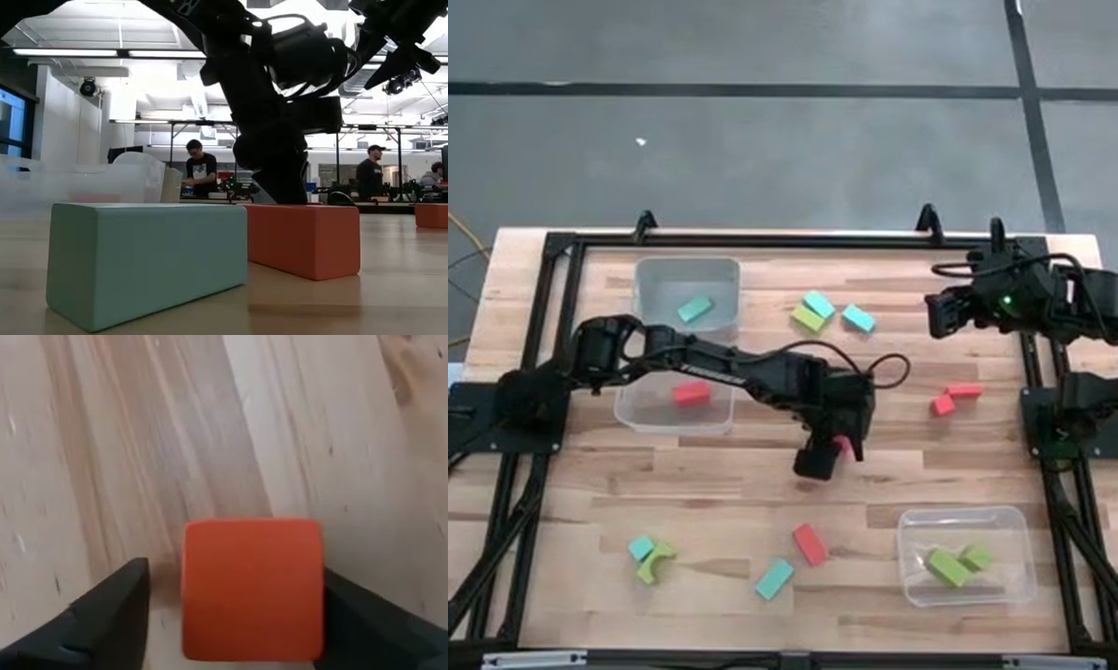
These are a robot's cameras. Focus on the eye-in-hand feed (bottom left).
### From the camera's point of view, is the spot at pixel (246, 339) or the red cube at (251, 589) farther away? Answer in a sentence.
Ranking the red cube at (251, 589) and the spot at pixel (246, 339) by depth, the farther comes out as the spot at pixel (246, 339).

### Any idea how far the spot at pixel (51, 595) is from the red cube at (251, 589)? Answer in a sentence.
The spot at pixel (51, 595) and the red cube at (251, 589) are 6.3 cm apart.

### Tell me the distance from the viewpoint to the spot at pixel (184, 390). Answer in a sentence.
In camera coordinates, the spot at pixel (184, 390) has a depth of 11.9 cm.

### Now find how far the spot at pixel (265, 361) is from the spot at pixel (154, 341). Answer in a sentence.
The distance of the spot at pixel (154, 341) from the spot at pixel (265, 361) is about 3.4 cm.

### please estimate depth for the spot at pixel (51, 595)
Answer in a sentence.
The range from the camera to the spot at pixel (51, 595) is 11.2 cm.

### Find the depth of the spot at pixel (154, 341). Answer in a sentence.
Along the camera's viewing axis, the spot at pixel (154, 341) is 12.0 cm out.

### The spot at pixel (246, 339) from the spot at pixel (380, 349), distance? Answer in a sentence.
The spot at pixel (380, 349) lies at a distance from the spot at pixel (246, 339) of about 4.0 cm.

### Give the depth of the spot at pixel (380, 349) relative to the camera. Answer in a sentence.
The spot at pixel (380, 349) appears at a camera distance of 12.3 cm.

